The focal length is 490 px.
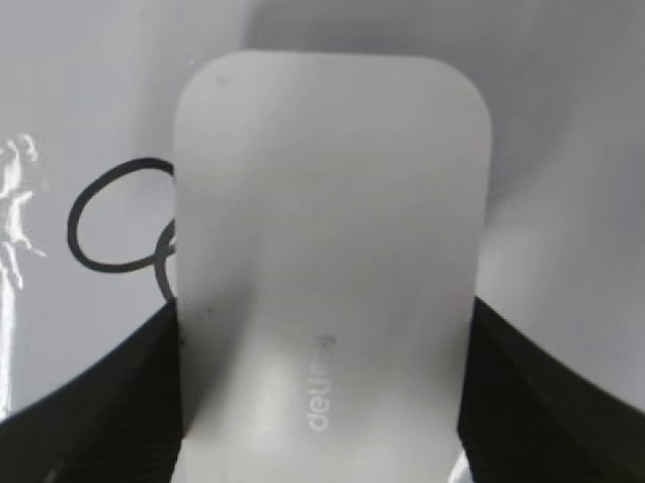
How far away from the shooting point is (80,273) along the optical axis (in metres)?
0.167

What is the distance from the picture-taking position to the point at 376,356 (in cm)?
10.5

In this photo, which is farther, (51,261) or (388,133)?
(51,261)

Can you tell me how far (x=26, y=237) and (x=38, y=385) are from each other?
0.058m

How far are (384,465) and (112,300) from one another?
0.107 m

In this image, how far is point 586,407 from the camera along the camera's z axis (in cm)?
7.3

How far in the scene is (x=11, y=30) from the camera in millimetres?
146

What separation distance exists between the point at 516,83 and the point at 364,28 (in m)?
0.044

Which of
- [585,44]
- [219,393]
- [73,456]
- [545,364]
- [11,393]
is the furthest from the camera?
[11,393]

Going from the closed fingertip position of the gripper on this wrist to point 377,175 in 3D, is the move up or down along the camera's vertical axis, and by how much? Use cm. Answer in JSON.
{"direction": "up", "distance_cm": 3.5}

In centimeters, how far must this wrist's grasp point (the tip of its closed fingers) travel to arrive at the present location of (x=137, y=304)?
7.8

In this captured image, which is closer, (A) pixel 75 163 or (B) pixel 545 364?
(B) pixel 545 364

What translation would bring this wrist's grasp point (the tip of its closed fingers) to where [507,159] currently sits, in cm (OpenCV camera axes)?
(5.3, -4.4, 2.0)

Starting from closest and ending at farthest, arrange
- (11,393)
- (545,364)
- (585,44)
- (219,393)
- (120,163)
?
(545,364) → (219,393) → (585,44) → (120,163) → (11,393)

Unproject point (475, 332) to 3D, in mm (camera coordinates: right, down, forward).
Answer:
(30, 22, 99)

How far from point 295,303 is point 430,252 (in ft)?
0.097

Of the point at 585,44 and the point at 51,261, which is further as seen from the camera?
the point at 51,261

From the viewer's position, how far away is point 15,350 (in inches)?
7.06

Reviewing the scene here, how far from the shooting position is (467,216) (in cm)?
9.8

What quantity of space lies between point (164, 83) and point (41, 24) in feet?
0.127

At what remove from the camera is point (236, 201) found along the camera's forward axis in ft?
0.324

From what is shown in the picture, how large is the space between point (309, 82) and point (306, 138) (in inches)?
0.41

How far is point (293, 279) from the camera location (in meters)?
0.102

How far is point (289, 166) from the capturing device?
0.318 ft

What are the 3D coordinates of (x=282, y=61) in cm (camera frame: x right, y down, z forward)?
(-0.8, -3.0, 9.3)

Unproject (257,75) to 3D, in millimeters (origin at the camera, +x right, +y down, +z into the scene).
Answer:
(-13, -28, 93)

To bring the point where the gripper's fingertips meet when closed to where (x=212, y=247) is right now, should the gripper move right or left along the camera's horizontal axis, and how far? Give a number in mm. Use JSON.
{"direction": "left", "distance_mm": 22}
